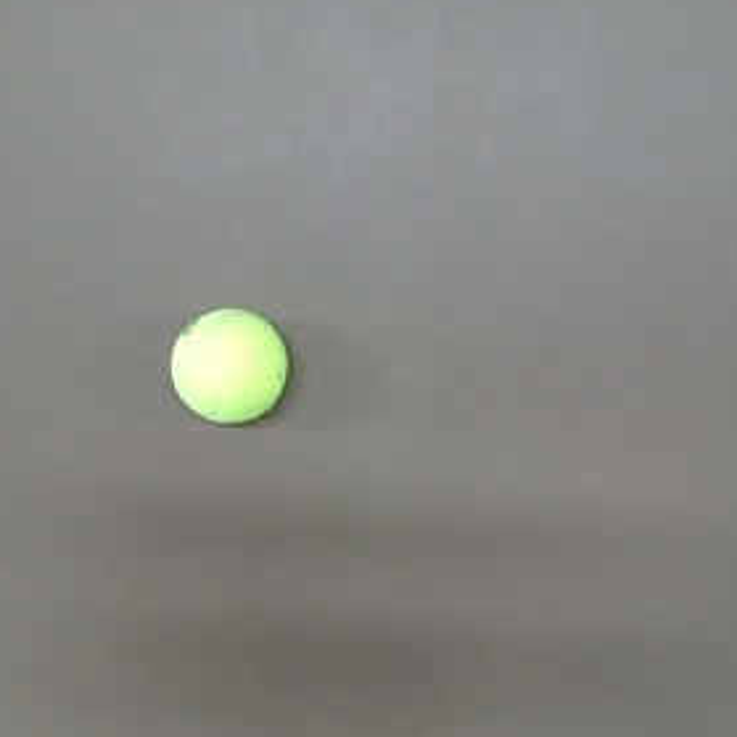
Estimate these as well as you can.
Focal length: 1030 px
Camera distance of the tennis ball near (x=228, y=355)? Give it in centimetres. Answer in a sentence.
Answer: The tennis ball near (x=228, y=355) sits about 57.0 cm away.
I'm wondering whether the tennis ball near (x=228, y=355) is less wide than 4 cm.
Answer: No.
